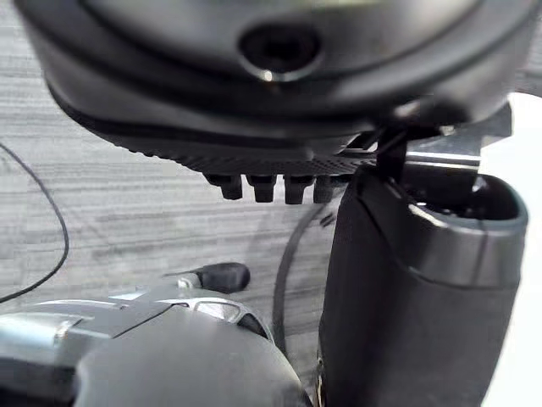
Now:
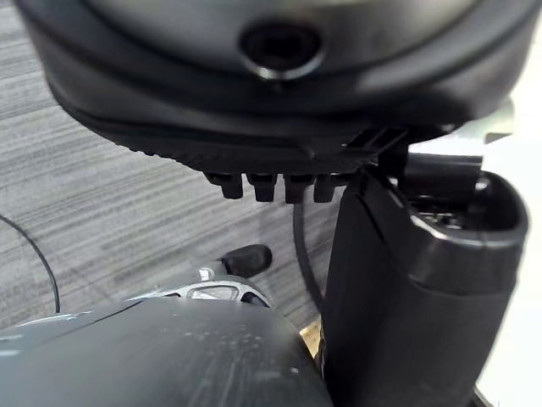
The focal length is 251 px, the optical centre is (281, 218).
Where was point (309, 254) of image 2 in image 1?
[287, 295]
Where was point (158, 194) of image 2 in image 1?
[166, 188]
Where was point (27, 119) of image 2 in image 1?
hidden
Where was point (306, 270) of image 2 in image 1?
[279, 311]
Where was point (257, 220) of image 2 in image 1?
[248, 242]
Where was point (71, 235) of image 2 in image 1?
[75, 198]
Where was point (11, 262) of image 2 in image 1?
[13, 203]
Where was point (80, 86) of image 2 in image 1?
on the gripper
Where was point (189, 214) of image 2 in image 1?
[187, 215]
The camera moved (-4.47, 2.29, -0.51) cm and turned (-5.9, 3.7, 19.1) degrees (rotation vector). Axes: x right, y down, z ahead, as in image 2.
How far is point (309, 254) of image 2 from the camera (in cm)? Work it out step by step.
Same point in image 1: (287, 295)
Lens distortion: small
With the camera's turn undone = (287, 295) rotated by (5.9, -3.7, -19.1) degrees = (291, 264)
Parallax in x = 291 - 309 = -18 px
Pixels from centre = 291 - 281 = 10 px
Depth = (focal length * move right - pixels from centre * move ahead) / parallax = (251 * (-4.47) - 10 * (-0.51)) / (-18) = (-1121.97 - (-5.1)) / (-18) = -1116.87 / (-18) = 62.0 cm
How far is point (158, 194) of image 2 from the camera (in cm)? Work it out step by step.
Same point in image 1: (166, 188)
Lens distortion: small
With the camera's turn undone = (166, 188) rotated by (5.9, -3.7, -19.1) degrees = (137, 205)
Parallax in x = 137 - 158 = -21 px
Pixels from centre = 137 - 281 = -144 px
Depth = (focal length * move right - pixels from centre * move ahead) / parallax = (251 * (-4.47) - (-144) * (-0.51)) / (-21) = (-1121.97 - 73.44) / (-21) = -1195.41 / (-21) = 56.9 cm
